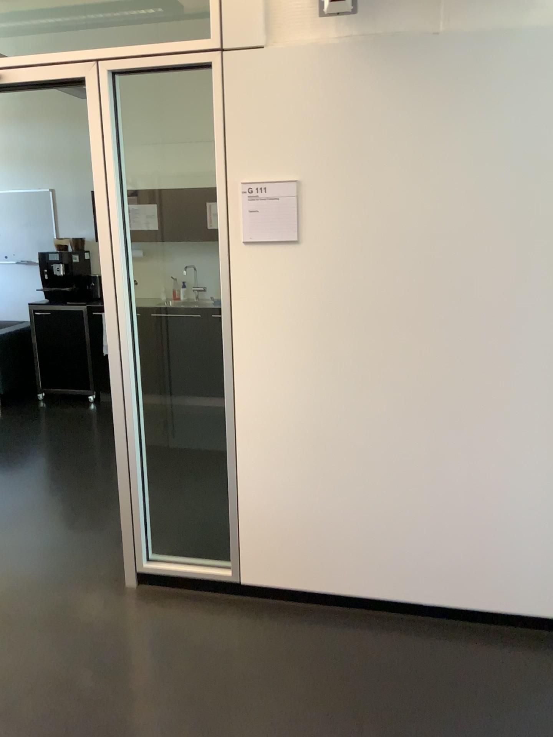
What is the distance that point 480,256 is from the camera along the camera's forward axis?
2125 millimetres

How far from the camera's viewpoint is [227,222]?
2.30 meters

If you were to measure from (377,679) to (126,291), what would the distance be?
1.70 metres

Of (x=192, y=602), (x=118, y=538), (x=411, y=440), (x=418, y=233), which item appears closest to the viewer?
(x=418, y=233)

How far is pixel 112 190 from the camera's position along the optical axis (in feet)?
7.58

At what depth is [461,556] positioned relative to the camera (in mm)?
2383

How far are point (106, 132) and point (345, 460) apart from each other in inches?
60.5

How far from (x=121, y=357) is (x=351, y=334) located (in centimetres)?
93

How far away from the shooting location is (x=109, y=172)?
2303 millimetres

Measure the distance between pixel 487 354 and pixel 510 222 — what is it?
1.52ft

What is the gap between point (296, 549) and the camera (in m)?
2.53

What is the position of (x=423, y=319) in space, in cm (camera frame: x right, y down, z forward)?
(53, -15, 222)

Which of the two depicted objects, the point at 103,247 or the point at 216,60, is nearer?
the point at 216,60

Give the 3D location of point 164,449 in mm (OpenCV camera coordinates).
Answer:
(-793, 633, 4387)

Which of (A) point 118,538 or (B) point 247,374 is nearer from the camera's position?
(B) point 247,374

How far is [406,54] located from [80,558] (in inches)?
99.9

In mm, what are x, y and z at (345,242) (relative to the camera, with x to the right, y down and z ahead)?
(253, -427, 2215)

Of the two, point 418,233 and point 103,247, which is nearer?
point 418,233

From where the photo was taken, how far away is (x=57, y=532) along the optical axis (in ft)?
10.4

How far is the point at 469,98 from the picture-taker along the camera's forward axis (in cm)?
203

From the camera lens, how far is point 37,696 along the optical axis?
2.07 meters

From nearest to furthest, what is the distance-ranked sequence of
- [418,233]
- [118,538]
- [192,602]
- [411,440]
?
[418,233] < [411,440] < [192,602] < [118,538]

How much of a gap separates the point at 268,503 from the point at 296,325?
75 cm
